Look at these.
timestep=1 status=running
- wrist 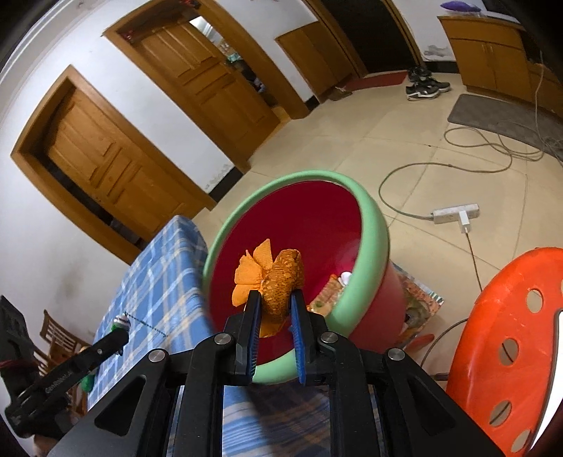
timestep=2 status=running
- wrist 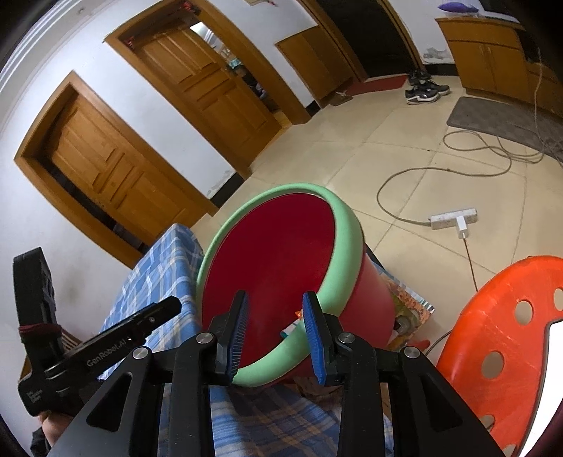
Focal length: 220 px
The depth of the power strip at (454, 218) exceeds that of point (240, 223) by 216 millimetres.
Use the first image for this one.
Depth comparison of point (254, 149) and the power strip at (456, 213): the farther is point (254, 149).
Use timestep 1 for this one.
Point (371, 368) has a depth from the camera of 63 millimetres.
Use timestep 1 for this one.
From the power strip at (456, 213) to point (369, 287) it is 696 millimetres.
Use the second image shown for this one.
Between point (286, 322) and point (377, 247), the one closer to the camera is point (286, 322).
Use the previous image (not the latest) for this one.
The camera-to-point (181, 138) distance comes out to 1530 millimetres.
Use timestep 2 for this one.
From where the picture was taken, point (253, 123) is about 2135 millimetres away.
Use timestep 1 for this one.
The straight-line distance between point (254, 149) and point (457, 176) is 1961 millimetres.
